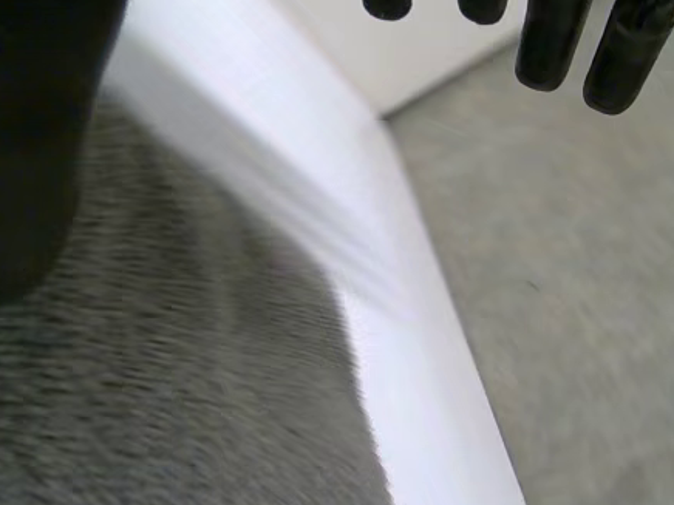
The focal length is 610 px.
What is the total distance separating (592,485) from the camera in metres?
0.602

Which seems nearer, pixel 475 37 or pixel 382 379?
pixel 382 379

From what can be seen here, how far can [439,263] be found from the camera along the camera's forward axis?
2.604 ft

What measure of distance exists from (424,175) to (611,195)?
260 mm

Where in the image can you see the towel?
(152, 460)

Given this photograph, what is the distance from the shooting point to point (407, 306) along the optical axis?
0.587 meters

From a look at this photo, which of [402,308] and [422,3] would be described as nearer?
[402,308]

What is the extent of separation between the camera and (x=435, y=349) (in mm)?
602

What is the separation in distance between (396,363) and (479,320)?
0.274 meters

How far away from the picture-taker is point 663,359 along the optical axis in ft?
1.994

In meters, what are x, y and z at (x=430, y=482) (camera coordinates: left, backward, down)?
(-0.067, -0.433, 0.164)

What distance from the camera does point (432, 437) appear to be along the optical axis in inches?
18.85

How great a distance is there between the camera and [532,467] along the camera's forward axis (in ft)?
2.098

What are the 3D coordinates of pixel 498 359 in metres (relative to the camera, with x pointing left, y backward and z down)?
(-0.188, -0.704, 0.124)

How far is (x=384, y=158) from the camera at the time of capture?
32.16 inches

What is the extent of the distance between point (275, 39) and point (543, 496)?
555 mm

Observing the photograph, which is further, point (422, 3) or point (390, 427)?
point (422, 3)

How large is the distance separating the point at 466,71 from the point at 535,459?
0.549m
